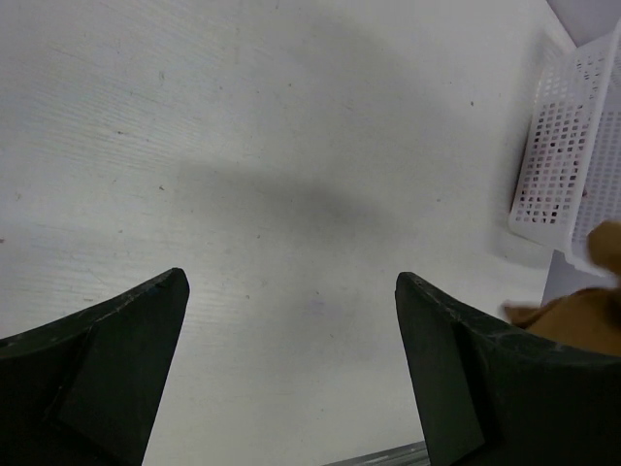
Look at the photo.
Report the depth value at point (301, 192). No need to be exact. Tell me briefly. I'd estimate 362mm.
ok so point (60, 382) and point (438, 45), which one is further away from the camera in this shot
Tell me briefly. The farther one is point (438, 45).
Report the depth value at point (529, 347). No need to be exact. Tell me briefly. About 74mm.
